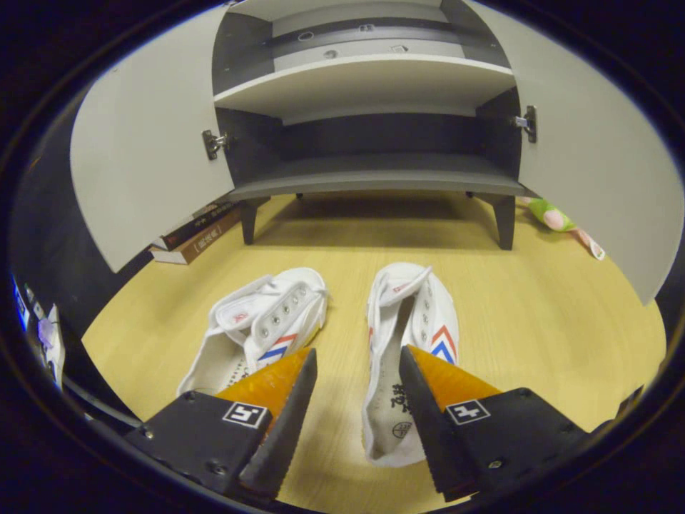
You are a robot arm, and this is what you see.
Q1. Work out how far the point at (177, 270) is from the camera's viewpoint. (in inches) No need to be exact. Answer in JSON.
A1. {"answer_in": 15}

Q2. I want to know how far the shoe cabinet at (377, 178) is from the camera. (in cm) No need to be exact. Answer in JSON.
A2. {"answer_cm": 27}

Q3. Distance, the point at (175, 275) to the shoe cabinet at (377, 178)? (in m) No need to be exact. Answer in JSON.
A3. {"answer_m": 0.42}

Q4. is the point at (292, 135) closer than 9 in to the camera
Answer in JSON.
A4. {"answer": false}

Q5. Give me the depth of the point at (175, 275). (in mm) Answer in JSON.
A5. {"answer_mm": 367}

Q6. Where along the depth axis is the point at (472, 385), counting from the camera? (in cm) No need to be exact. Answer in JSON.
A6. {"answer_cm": 8}

